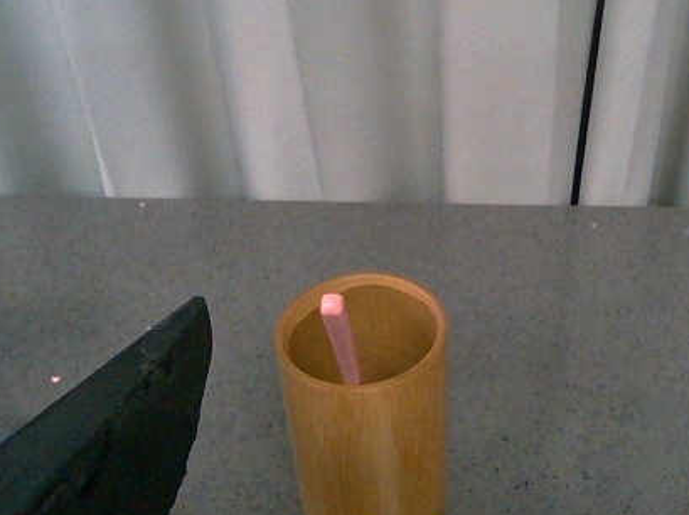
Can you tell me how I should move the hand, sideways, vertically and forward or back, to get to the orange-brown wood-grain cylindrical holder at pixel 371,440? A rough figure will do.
30 millimeters to the left, then 183 millimeters down, then 120 millimeters forward.
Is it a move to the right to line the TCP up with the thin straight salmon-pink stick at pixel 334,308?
Nope.
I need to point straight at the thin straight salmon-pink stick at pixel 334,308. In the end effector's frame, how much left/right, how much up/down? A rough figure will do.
35 millimeters to the left, then 75 millimeters down.
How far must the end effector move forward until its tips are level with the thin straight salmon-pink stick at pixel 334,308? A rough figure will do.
85 millimeters.
